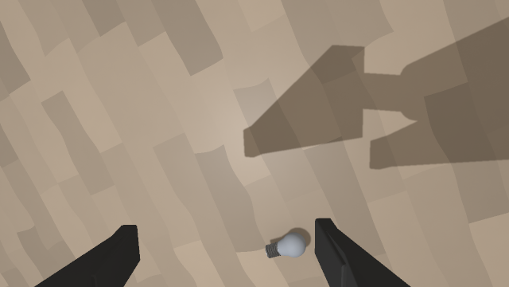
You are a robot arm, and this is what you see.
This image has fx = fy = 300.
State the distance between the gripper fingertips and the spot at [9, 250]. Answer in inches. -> approx. 14.2 inches
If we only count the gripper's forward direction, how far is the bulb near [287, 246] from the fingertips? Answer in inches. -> approx. 3.5 inches
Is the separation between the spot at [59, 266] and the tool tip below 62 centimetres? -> yes
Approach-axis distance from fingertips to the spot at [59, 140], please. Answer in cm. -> approx. 16.7 centimetres
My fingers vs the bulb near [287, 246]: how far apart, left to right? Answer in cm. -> 4.4 centimetres to the right
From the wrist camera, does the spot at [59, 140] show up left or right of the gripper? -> left
